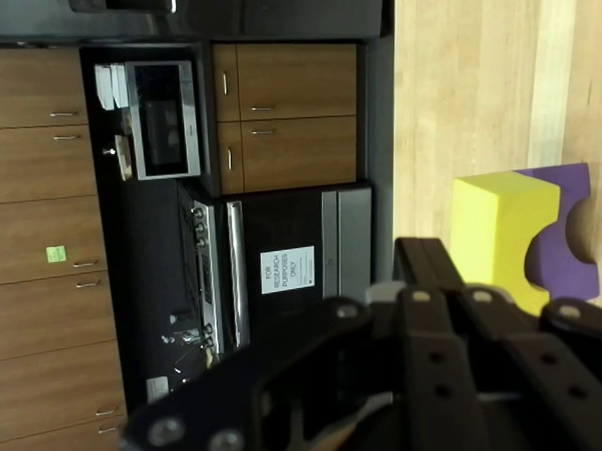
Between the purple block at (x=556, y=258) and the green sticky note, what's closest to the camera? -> The purple block sits closer.
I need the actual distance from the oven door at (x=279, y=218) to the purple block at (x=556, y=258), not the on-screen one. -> The distance is about 235 centimeters.
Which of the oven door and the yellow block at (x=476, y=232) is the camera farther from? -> The oven door sits farther back.
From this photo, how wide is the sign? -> Close to 30 centimeters.
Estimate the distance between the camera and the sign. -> Estimated at 268 centimeters.
